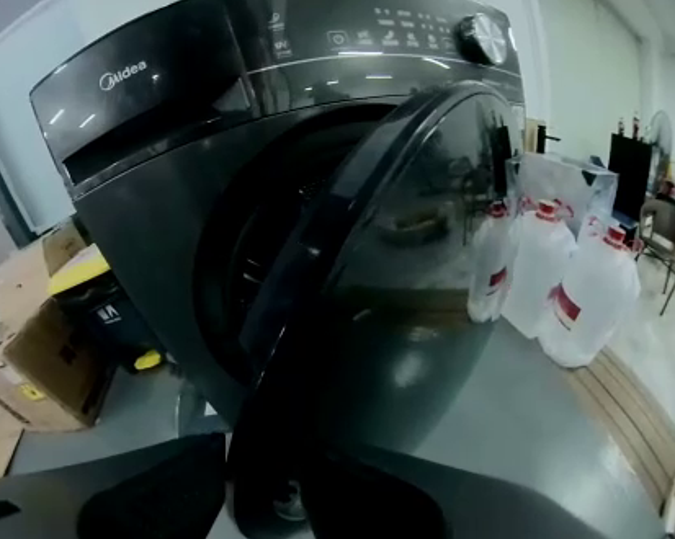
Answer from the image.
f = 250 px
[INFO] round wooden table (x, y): no round wooden table visible
[INFO] depth at pixel (329, 90) (centimeters): 20.5
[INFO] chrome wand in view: N
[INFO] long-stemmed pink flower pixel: not in the image
